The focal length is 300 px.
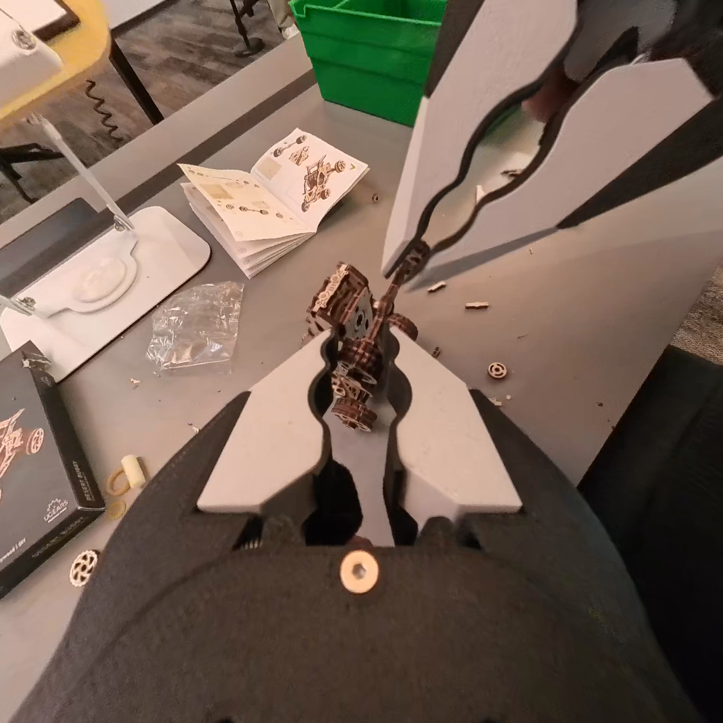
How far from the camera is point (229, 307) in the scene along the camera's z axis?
11.74 inches

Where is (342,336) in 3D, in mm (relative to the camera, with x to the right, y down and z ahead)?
(-10, -13, 160)

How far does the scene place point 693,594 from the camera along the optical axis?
156 millimetres

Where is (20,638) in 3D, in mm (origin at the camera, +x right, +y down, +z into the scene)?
(-231, 187, 205)

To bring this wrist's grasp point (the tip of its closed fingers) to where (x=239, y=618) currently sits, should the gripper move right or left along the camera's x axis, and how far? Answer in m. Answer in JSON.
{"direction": "left", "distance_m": 0.018}

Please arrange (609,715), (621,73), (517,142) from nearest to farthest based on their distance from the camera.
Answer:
(609,715) < (621,73) < (517,142)

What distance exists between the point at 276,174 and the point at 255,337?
22.8cm

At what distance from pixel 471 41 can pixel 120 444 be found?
0.334 meters

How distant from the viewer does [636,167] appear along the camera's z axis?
8.8 centimetres

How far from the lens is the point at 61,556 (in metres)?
0.224

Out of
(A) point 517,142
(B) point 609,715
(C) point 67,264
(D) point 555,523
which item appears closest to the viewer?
(B) point 609,715

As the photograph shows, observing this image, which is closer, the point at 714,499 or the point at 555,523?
the point at 555,523

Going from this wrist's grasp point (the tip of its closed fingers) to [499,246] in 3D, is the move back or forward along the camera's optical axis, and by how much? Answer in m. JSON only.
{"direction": "back", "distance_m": 0.041}

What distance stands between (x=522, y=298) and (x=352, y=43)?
36.4 cm

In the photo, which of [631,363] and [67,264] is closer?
[631,363]

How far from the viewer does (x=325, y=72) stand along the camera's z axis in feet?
1.365

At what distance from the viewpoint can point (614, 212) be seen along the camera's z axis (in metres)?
0.279

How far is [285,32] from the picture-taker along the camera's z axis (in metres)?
2.248

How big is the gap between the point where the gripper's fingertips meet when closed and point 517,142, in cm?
35.1

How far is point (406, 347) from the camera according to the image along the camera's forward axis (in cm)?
11.5

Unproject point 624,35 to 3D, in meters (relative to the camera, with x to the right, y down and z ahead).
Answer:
(0.080, -0.100, 0.093)

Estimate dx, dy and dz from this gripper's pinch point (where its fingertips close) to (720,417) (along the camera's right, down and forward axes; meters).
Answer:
(0.232, 0.052, 0.044)

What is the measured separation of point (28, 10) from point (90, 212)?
0.875ft

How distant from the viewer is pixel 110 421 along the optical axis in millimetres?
270

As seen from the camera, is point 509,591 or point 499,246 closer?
point 509,591

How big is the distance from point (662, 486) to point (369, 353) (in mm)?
203
